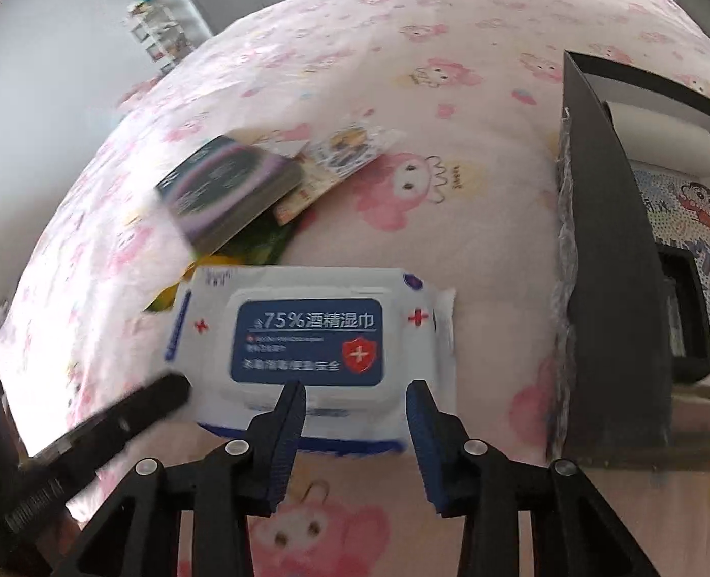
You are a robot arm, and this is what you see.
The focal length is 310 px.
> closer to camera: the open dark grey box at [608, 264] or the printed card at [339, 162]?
The open dark grey box.
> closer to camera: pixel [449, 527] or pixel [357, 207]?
Pixel [449, 527].
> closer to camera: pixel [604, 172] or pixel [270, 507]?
Pixel [270, 507].
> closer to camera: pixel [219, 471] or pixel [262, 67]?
Pixel [219, 471].
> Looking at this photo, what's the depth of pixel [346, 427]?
Roughly 0.126 m.
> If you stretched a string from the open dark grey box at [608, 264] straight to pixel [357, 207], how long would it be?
Roughly 0.167 m.
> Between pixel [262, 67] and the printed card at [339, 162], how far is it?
Roughly 0.406 m.
